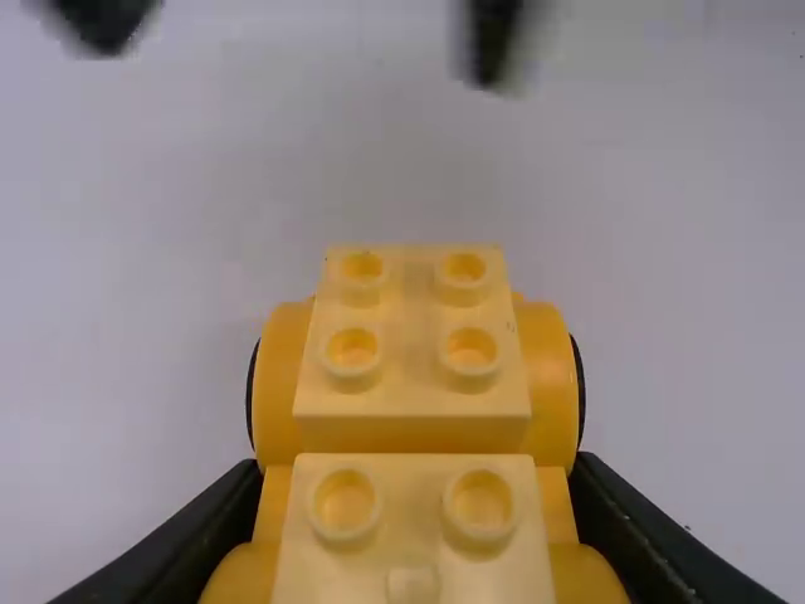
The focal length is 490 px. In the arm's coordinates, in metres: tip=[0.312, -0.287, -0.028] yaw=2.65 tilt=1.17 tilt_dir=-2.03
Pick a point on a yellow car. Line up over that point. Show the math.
Yellow car: pixel (413, 400)
Where the gripper would land: (415, 485)
Error right in the image: about 0.003 m
Error up in the image: about -0.001 m
Image right, in the arm's axes = (cos(yaw), sin(yaw)) = (cos(2.65), sin(2.65)) = (-0.882, 0.472)
Image up, in the arm's axes = (-sin(yaw), cos(yaw)) = (-0.472, -0.882)
Move = error right * image right + error up * image up = 0.003 * (-0.882, 0.472) + (-0.001) * (-0.472, -0.882) = (-0.002, 0.002) m
Goal = tip + move = (0.312, -0.287) + (-0.002, 0.002) = (0.310, -0.285) m
Length of the move = sqrt((-0.002)^2 + 0.002^2) = 0.003 m
Lined up already (within 0.02 m)? 0.003 < 0.02, so yes
